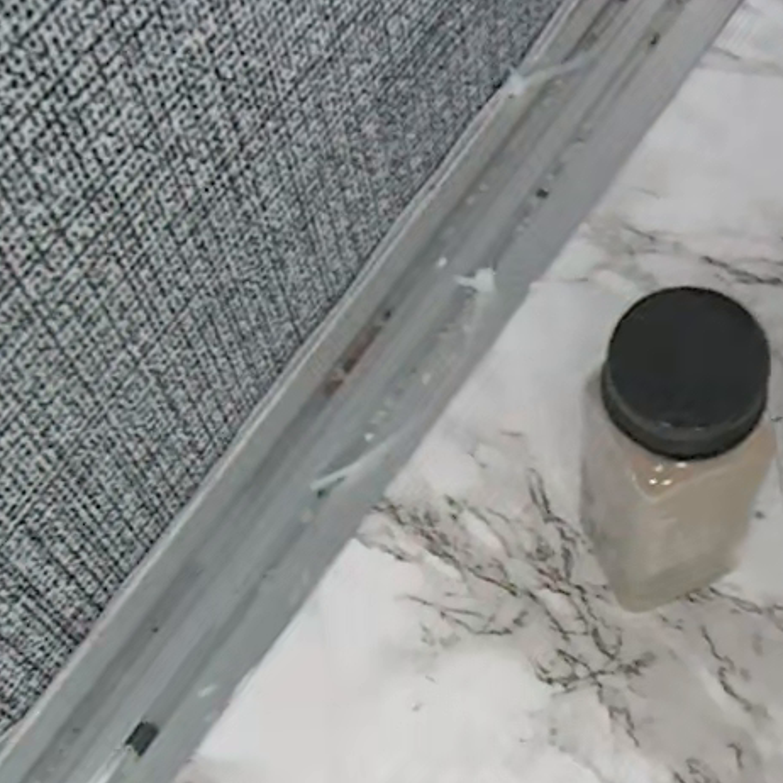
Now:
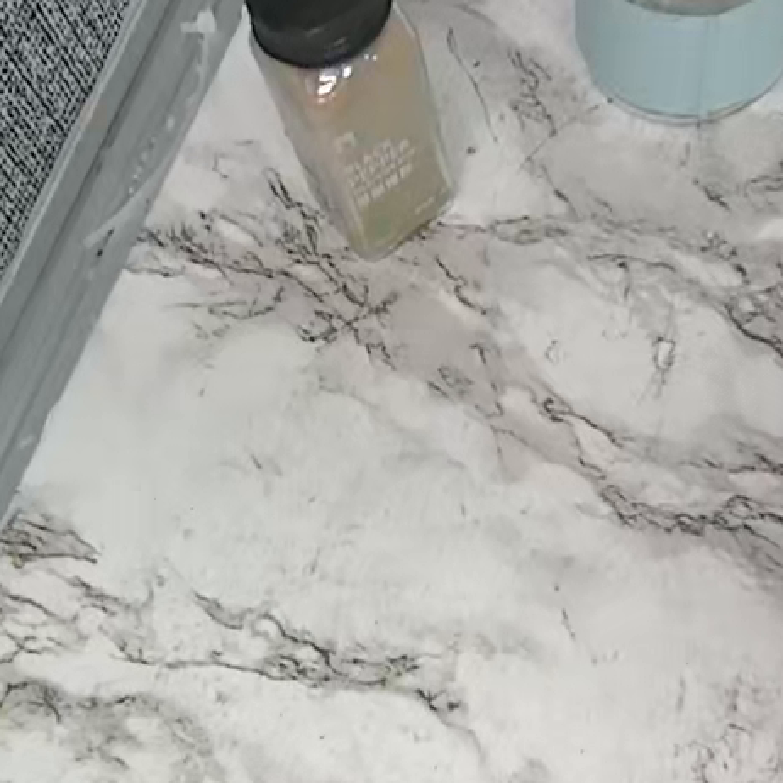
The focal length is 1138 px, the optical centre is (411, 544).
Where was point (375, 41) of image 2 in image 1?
[735, 449]
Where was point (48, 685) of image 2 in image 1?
out of view
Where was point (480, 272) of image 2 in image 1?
[750, 659]
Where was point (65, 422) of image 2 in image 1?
[258, 694]
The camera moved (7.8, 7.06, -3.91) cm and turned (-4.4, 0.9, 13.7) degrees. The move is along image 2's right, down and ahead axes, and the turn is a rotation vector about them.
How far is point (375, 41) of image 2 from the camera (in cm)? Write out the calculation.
Same point in image 1: (735, 449)
Lens distortion: small, but non-square pixels can throw off triangulation
Depth by eye ≈ 32.5 cm
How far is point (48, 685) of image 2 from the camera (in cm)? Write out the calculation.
Same point in image 1: out of view, so can't triangulate
Depth by eye ≈ 38.1 cm
